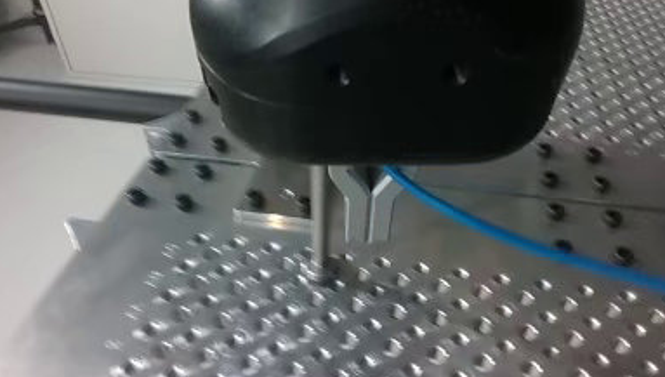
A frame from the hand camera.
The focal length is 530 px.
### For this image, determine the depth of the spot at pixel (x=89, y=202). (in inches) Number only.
54.8

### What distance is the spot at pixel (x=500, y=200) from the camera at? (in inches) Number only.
12.4

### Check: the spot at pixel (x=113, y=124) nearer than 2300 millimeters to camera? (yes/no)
Yes

